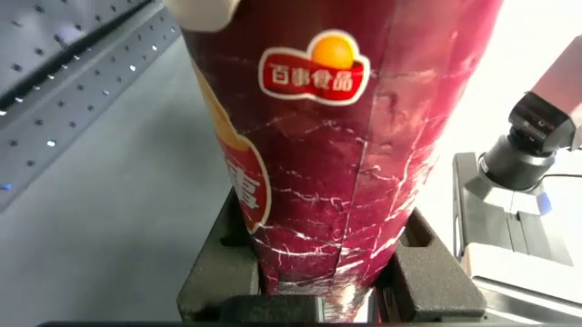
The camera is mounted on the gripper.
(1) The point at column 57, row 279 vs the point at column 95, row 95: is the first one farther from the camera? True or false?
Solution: False
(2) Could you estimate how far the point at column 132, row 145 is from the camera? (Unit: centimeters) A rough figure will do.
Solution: Approx. 30 centimetres
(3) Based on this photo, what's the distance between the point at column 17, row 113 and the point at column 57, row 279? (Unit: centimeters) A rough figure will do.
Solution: Approx. 12 centimetres
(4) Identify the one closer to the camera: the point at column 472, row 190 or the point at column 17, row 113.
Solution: The point at column 17, row 113
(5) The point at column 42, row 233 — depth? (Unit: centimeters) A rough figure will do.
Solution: Approx. 22 centimetres
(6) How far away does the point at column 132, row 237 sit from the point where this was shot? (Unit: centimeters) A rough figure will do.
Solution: Approx. 23 centimetres
